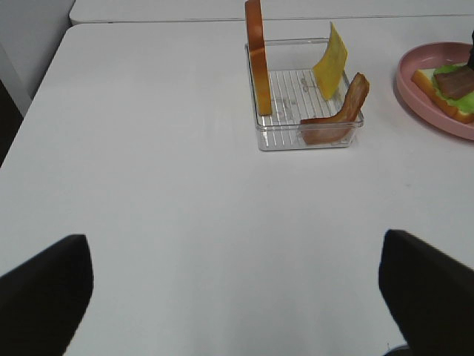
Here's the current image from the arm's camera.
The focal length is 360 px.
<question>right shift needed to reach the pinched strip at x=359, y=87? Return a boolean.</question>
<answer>True</answer>
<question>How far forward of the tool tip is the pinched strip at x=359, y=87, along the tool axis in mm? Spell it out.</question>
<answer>Three hundred fifty-seven millimetres</answer>
